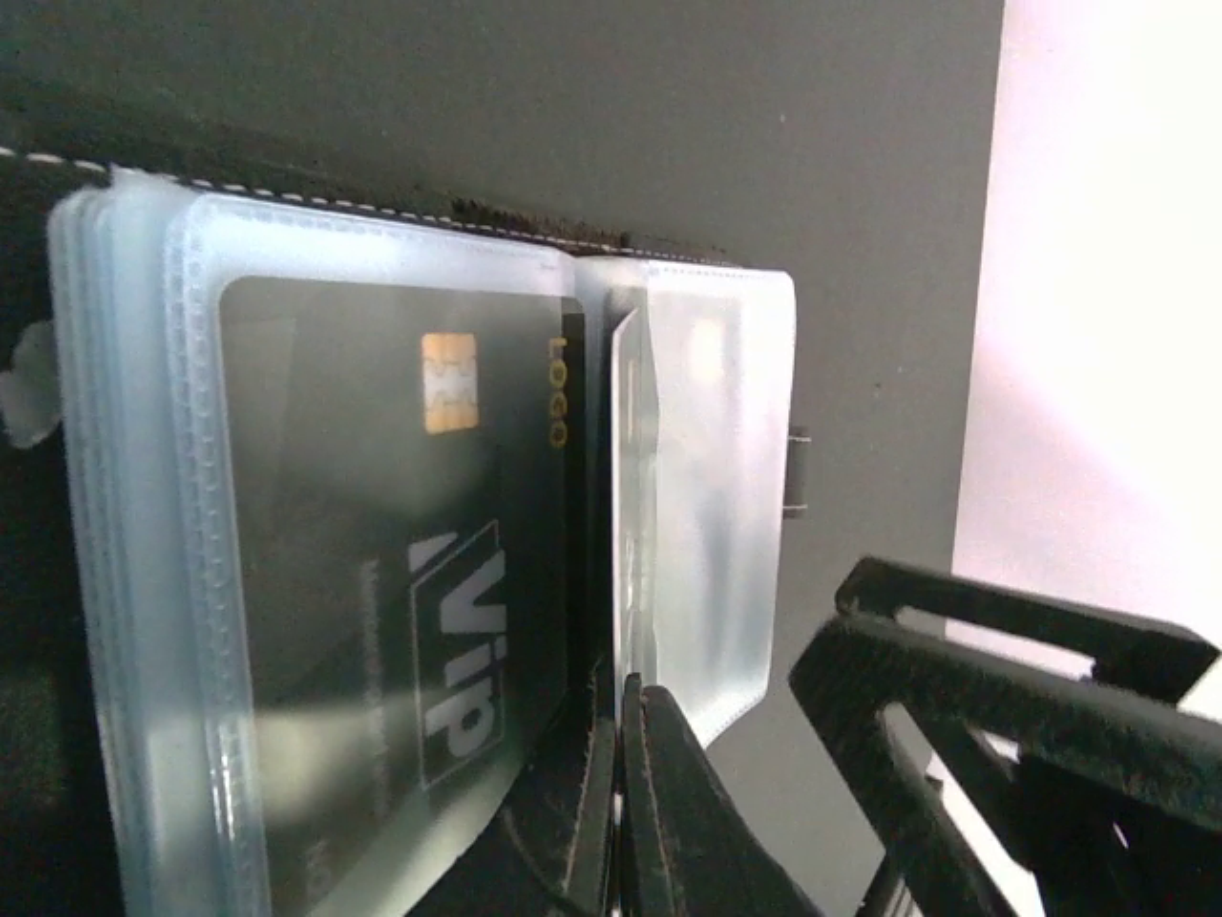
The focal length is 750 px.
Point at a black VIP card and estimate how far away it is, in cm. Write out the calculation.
Location: (396, 447)
Opposite edges: (389, 287), (417, 802)
Size in the image = √((417 − 389)² + (802 − 287)²) = 516 px
True size ≈ 6.0 cm
Depth = focal length × true size ÷ size in the image = 750 × 6.0 ÷ 516 = 8.7 cm
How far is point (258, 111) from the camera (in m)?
0.076
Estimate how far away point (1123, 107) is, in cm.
51.4
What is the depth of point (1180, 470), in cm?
50.6
